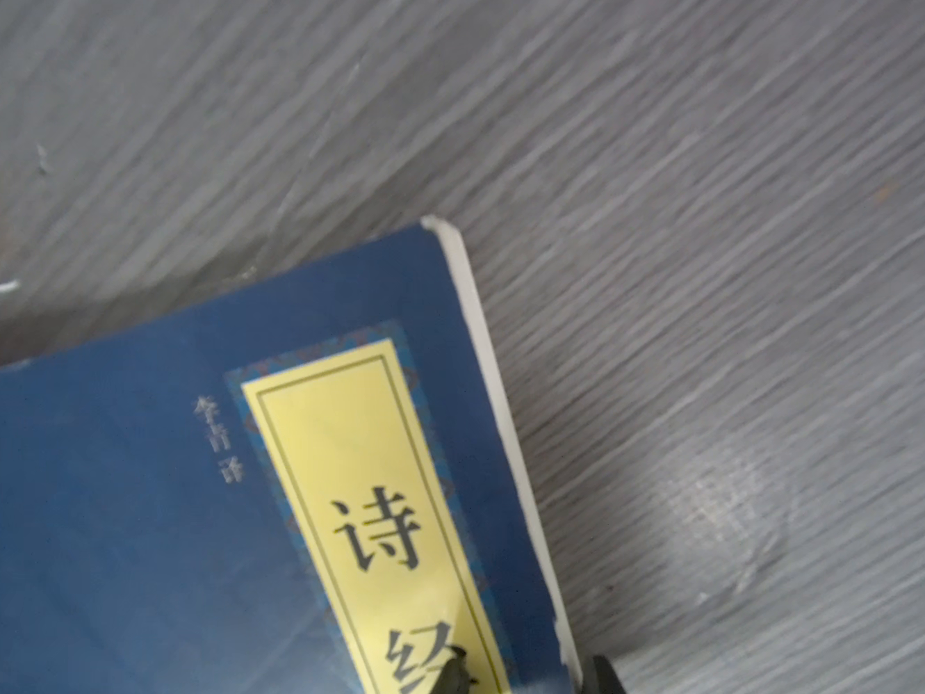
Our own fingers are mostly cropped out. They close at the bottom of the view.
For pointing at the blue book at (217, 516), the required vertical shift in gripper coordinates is up.
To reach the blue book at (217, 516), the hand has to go left.
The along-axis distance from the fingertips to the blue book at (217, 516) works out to 0.01 m.
